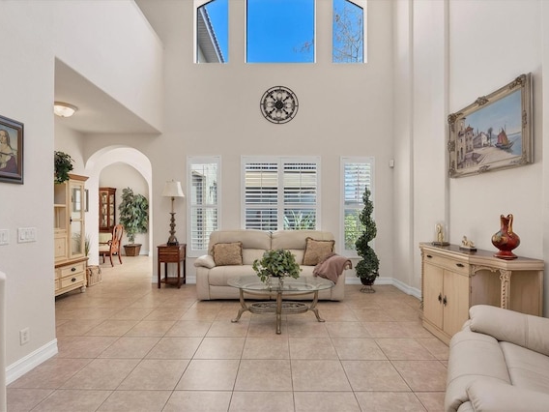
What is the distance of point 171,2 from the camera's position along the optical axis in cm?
619

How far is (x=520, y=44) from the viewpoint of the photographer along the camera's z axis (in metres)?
3.15

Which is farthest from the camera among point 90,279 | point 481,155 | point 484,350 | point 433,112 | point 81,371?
point 90,279

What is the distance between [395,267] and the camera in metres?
6.03

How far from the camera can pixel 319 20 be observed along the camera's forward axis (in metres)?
6.29

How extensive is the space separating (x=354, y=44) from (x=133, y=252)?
799 centimetres

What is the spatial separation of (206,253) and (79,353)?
3065mm

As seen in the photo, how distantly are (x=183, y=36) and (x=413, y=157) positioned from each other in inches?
180

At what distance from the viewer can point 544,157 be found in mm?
2751

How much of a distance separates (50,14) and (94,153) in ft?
11.3

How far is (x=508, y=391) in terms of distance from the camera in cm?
135

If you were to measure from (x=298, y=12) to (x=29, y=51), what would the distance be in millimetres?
5031

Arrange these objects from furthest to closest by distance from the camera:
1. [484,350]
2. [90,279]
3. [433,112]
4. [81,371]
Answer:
[90,279]
[433,112]
[81,371]
[484,350]

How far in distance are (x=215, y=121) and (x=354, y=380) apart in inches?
193

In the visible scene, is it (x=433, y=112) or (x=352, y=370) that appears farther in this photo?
(x=433, y=112)

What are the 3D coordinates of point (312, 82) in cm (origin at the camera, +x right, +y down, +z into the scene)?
(70, -225, 621)

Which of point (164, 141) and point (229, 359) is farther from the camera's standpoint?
point (164, 141)

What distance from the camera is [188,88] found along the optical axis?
20.3 ft

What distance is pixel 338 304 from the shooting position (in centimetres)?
491

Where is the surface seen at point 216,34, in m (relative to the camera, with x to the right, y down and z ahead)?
(-1.10, -3.28, 6.50)

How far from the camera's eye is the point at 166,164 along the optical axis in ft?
20.4

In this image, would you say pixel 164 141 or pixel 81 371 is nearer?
pixel 81 371

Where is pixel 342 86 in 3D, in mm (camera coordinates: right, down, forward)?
(1244, -2181, 6207)
